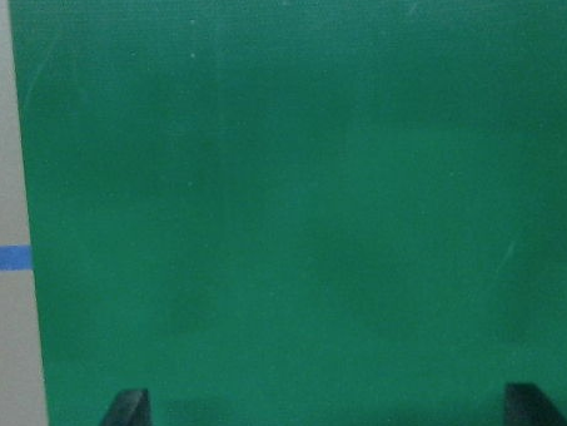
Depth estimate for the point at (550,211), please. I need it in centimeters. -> Around 15.8 cm
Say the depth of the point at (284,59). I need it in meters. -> Around 0.154 m
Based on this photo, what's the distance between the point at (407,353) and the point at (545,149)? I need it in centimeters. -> Around 6.7 cm
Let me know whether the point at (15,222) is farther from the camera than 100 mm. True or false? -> True
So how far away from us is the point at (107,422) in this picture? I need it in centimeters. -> Around 13.0 cm
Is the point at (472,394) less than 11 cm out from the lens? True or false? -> False
